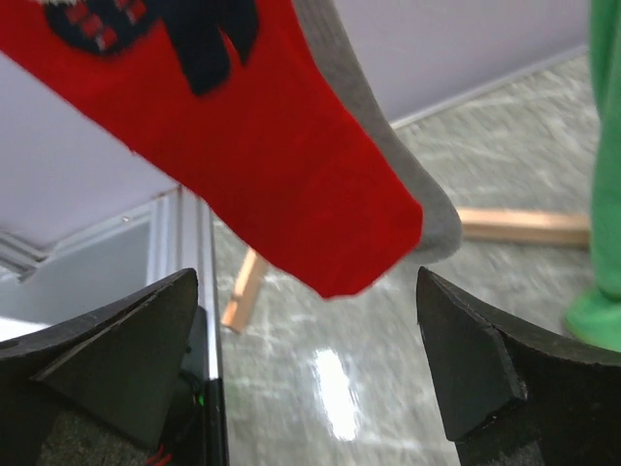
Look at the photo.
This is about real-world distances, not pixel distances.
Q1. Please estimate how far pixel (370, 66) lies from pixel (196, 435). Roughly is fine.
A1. ~0.43 meters.

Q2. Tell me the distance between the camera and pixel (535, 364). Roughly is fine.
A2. ~0.07 meters.

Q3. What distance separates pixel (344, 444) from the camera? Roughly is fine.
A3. ~0.30 meters.

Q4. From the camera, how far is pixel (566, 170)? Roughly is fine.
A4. ~0.36 meters.

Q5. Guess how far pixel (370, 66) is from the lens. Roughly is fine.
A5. ~0.45 meters.

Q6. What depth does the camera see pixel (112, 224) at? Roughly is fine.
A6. ~0.54 meters.

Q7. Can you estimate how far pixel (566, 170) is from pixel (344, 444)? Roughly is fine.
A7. ~0.32 meters.

